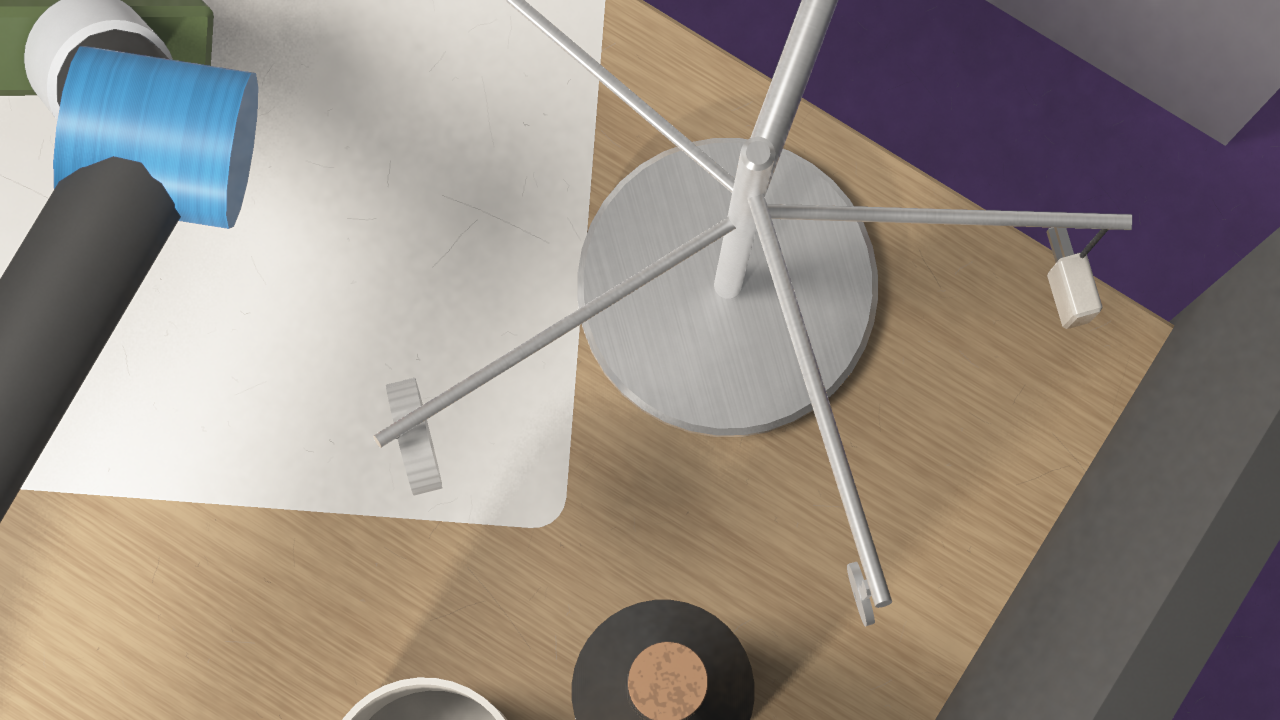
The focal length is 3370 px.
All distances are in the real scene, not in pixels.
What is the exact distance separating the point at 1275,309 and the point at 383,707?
0.539m

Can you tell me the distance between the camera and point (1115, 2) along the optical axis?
2284mm

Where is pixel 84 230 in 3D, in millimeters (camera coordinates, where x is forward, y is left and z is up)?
(1282, 211, 49)

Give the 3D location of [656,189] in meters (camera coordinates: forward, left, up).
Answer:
(1.596, -0.008, 0.081)

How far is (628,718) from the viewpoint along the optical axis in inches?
53.13

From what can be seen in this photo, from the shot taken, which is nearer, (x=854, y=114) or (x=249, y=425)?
(x=249, y=425)

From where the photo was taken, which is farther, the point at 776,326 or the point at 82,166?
the point at 776,326

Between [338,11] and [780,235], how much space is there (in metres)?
0.239

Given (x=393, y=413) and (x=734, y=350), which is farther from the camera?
(x=734, y=350)

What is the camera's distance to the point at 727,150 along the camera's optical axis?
159.9cm

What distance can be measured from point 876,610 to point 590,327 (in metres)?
0.189

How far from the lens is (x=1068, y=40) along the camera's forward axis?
243.1 centimetres

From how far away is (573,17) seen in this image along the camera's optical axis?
1621 millimetres

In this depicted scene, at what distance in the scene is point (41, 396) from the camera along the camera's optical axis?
1268 millimetres

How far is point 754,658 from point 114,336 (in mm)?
339

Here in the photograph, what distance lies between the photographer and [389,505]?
1590 mm

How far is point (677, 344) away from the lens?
1587mm
